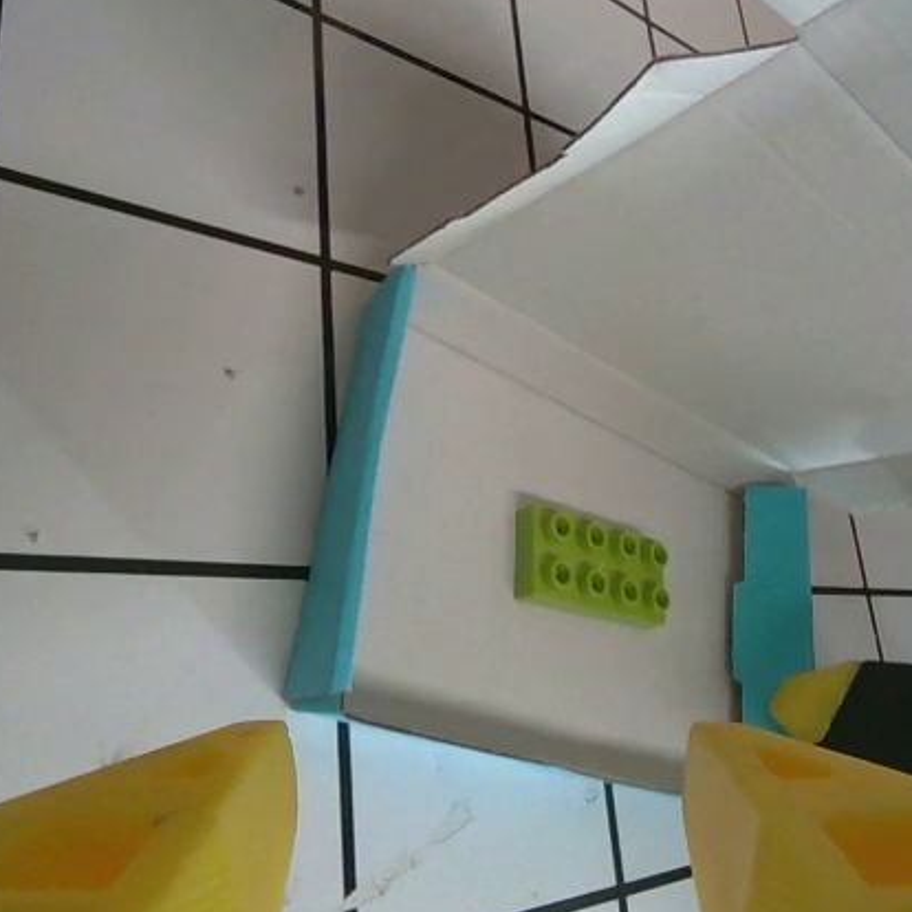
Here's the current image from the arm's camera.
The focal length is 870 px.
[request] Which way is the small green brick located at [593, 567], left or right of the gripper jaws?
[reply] right
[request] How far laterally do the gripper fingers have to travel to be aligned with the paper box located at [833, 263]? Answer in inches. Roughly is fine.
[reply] right 4 inches
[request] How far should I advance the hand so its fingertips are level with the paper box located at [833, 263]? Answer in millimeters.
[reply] about 159 millimeters
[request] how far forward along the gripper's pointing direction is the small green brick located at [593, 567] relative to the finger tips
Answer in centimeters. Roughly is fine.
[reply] about 18 centimeters
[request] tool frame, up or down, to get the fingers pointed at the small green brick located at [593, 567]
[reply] down
